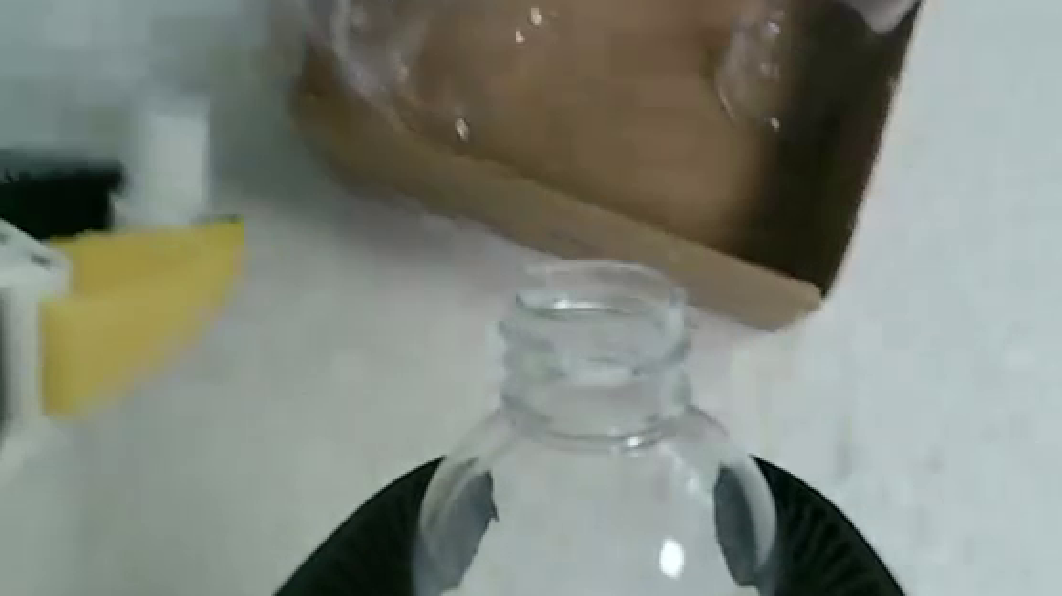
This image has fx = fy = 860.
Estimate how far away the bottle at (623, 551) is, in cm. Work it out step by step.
Real span ≈ 4.6 cm
Endpoints: (417, 551), (772, 551)
Span in pixels = 772 - 417 = 355 px
Depth = focal length · real span / span in pixels = 860 · 4.6 / 355 = 11.1 cm
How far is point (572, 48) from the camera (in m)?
0.307
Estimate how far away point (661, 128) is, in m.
0.306
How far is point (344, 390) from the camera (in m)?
0.282
